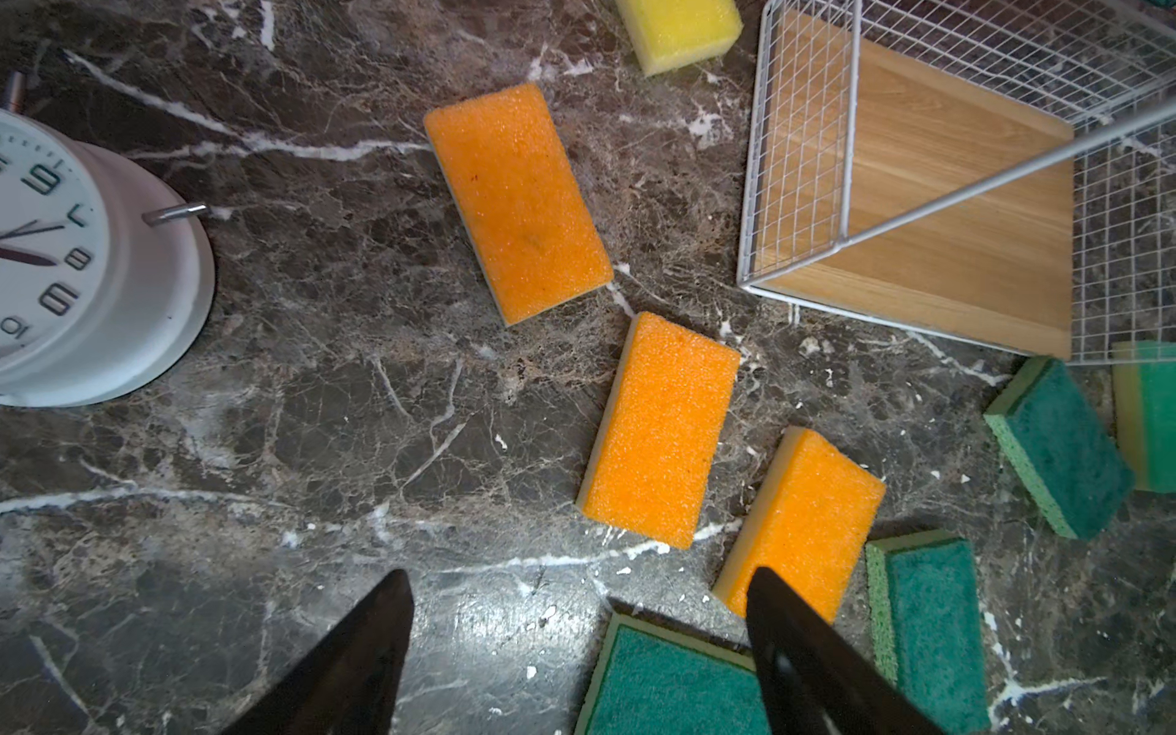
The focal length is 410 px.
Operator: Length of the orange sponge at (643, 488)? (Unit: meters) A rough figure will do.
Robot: about 0.11 m
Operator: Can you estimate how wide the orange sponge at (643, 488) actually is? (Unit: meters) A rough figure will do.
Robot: about 0.07 m
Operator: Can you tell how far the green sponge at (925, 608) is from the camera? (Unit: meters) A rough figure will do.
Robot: about 0.27 m
